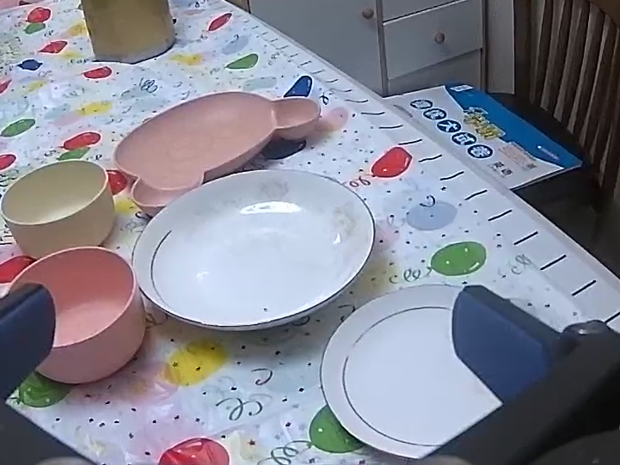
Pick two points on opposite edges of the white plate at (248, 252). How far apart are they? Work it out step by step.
True size ≈ 20.0 cm
Opposite edges: (141, 287), (369, 212)
Size in the image = √((369 − 141)² + (287 − 212)²) = 240 px
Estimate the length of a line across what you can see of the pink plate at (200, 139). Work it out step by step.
True size ≈ 20.2 cm
Opposite edges: (130, 175), (287, 98)
Size in the image = √((287 − 130)² + (175 − 98)²) = 175 px
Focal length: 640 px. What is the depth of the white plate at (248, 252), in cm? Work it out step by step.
Distance from the camera = focal length × true size / size in the image = 640 × 20.0 / 240 = 53.3 cm
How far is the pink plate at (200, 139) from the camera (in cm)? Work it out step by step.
Distance from the camera = focal length × true size / size in the image = 640 × 20.2 / 175 = 73.9 cm
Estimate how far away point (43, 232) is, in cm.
55.7
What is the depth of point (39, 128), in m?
0.85
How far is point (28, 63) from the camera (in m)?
1.03
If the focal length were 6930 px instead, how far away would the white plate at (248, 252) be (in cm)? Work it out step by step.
Distance from the camera = focal length × true size / size in the image = 6930 × 20.0 / 240 = 577.5 cm
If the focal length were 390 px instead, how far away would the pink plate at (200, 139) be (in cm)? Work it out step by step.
Distance from the camera = focal length × true size / size in the image = 390 × 20.2 / 175 = 45.0 cm
